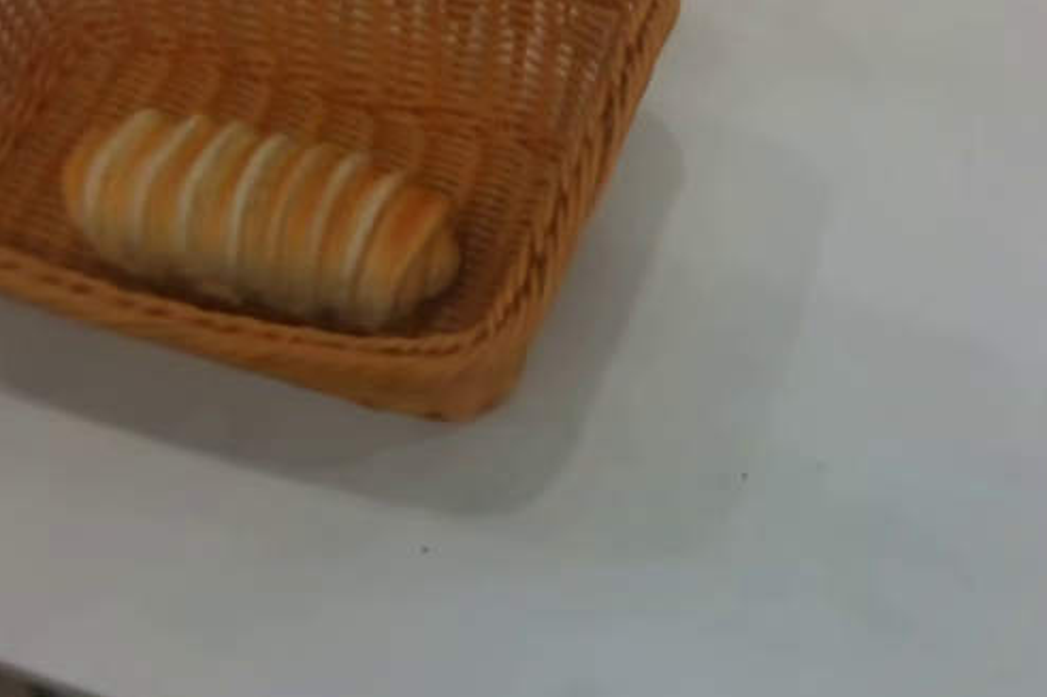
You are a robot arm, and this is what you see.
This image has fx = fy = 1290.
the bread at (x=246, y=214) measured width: 60 mm.
